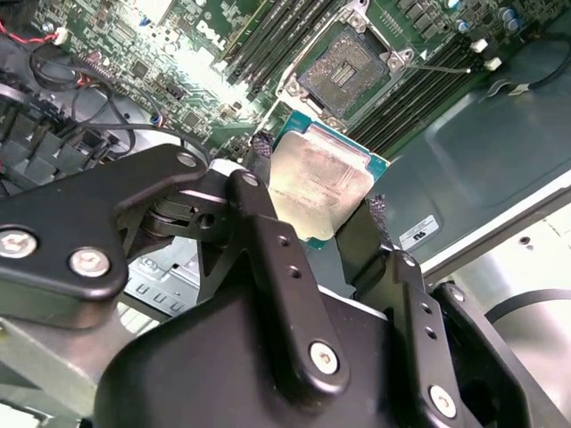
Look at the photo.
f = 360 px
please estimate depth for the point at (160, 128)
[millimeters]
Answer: 321
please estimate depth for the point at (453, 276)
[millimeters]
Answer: 406
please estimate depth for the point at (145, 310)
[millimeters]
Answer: 359
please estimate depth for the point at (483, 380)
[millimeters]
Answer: 92
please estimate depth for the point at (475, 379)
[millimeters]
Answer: 94
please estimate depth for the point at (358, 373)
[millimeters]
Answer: 71
